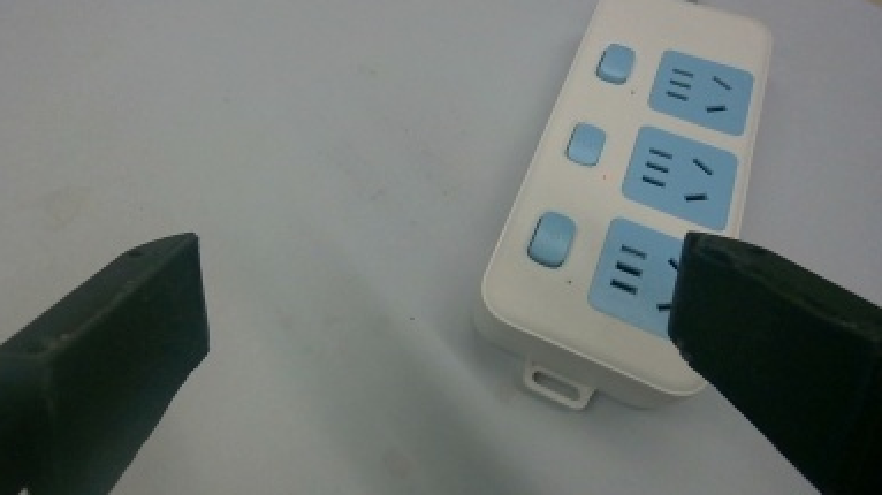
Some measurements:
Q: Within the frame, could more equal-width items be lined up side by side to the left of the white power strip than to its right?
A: yes
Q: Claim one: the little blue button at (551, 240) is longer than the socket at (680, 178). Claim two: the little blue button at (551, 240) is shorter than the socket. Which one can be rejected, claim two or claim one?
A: claim one
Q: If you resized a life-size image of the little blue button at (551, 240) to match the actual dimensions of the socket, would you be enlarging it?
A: yes
